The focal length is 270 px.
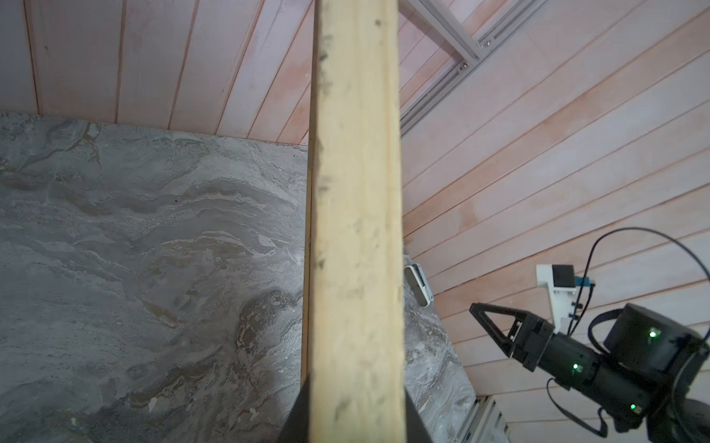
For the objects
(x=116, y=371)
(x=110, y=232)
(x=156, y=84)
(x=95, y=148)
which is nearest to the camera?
(x=116, y=371)

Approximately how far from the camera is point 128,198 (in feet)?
1.193

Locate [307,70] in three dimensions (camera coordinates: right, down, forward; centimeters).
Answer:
(-8.8, -26.2, 50.4)

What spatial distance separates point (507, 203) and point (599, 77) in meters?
0.278

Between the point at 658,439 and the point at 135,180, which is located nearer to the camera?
the point at 658,439

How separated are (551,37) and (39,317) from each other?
2.992 ft

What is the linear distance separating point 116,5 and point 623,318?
0.690 m

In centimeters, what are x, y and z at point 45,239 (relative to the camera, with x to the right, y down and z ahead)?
(-34.3, 1.9, 29.0)

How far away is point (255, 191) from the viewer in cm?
51.1

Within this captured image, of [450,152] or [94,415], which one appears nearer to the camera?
[94,415]

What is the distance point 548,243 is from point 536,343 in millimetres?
348

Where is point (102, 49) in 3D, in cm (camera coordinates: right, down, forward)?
(-31.1, -19.9, 33.0)

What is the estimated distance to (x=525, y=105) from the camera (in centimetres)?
61.7

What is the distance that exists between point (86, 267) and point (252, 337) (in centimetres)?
21.0

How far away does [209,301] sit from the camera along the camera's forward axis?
368 mm

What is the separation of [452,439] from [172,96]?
797 mm

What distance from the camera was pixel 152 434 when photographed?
0.906 feet

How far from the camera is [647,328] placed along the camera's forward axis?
30.6 centimetres

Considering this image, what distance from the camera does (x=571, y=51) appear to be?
55.9cm

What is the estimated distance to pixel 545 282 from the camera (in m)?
0.388

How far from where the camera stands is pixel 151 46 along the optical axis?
35.4cm

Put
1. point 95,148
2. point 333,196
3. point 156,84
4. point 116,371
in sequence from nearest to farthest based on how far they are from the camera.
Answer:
point 333,196 → point 116,371 → point 95,148 → point 156,84

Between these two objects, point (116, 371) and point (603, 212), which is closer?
point (116, 371)
